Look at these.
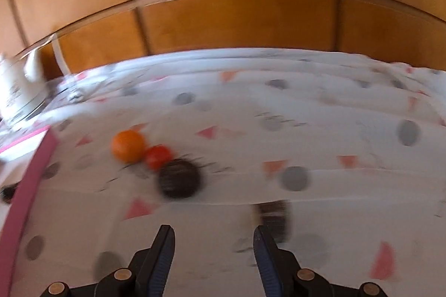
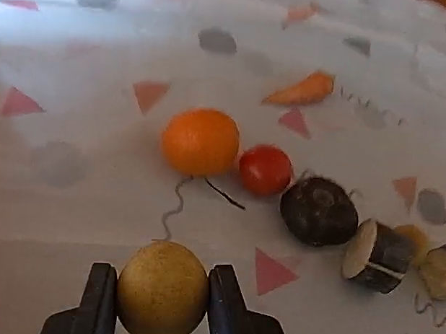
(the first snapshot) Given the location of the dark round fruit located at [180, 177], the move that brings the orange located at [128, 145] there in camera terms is 61 millimetres right, 32 millimetres down and 29 millimetres back.
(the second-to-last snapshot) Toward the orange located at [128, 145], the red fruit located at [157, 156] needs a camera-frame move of 33 millimetres left, 11 millimetres up and 3 millimetres forward.
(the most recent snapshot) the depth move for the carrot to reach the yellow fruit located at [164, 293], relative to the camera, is closer
